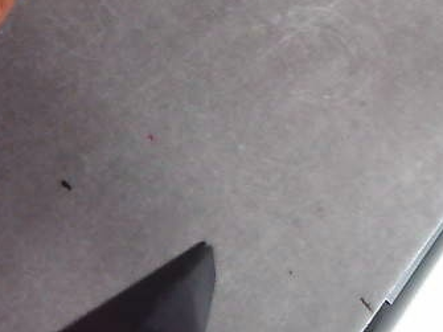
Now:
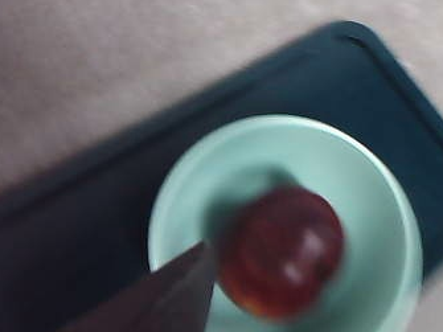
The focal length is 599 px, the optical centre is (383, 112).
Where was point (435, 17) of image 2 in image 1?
out of view
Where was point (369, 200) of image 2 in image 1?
out of view
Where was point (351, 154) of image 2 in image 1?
out of view
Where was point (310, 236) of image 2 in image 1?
out of view
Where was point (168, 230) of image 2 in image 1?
out of view
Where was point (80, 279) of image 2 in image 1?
out of view
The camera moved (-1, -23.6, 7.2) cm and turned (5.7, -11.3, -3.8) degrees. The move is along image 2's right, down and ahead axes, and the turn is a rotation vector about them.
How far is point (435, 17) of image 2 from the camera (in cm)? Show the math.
Same point in image 1: out of view, so can't triangulate
Estimated depth ≈ 43.7 cm
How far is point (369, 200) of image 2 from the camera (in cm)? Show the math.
Same point in image 1: out of view, so can't triangulate
Estimated depth ≈ 31.8 cm
